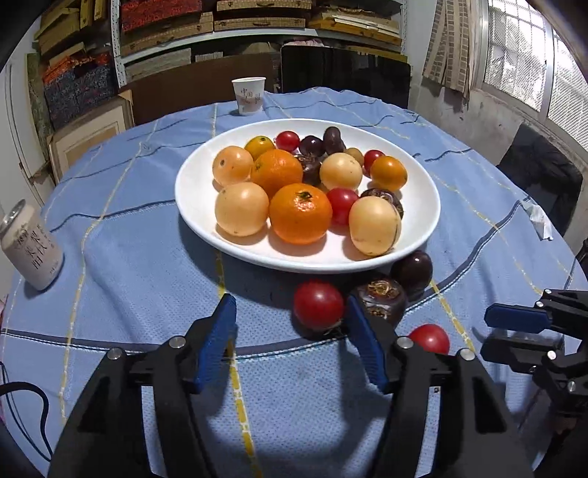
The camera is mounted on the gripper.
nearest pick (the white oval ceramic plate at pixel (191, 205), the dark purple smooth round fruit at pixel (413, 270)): the dark purple smooth round fruit
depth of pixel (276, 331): 5.2 inches
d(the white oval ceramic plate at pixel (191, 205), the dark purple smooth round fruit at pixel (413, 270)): 6.9 inches
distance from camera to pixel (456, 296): 5.7 inches
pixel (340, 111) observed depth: 17.9 inches
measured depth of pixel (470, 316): 5.1 inches
